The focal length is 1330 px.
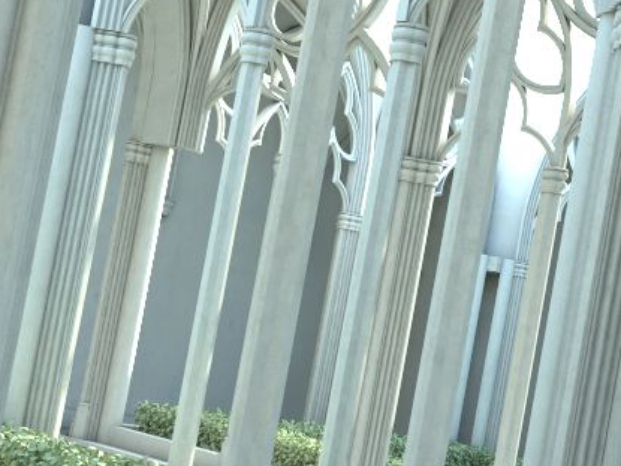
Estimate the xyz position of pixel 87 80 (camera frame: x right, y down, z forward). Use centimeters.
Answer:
(-175, -120, 1033)

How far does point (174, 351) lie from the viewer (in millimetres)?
23315

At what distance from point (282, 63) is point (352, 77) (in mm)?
4312

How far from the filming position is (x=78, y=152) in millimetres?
10275

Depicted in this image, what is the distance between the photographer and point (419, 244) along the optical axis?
13.9 meters

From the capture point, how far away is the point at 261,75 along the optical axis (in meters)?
9.49

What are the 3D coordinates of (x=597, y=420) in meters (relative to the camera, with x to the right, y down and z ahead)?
(1.53, 1.01, 7.33)

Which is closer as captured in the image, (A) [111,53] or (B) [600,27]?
(B) [600,27]

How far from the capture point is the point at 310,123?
528 cm

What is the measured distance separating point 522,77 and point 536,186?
9327 mm

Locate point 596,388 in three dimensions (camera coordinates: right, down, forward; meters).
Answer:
(1.52, 0.84, 7.35)

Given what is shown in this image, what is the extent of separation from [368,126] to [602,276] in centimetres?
1278

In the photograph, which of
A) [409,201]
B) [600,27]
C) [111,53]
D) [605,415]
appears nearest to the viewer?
[605,415]

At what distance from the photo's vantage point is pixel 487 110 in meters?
6.33

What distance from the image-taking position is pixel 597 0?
7928 mm

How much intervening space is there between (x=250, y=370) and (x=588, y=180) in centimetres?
321

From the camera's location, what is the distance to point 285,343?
520 centimetres

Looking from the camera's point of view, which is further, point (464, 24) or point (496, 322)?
point (496, 322)

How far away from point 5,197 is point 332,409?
501 centimetres

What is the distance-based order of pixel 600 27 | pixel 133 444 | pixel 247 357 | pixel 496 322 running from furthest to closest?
pixel 496 322
pixel 133 444
pixel 600 27
pixel 247 357

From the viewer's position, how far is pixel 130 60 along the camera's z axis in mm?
10395

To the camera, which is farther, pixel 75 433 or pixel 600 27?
pixel 75 433

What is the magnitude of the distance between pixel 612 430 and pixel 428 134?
7034 millimetres
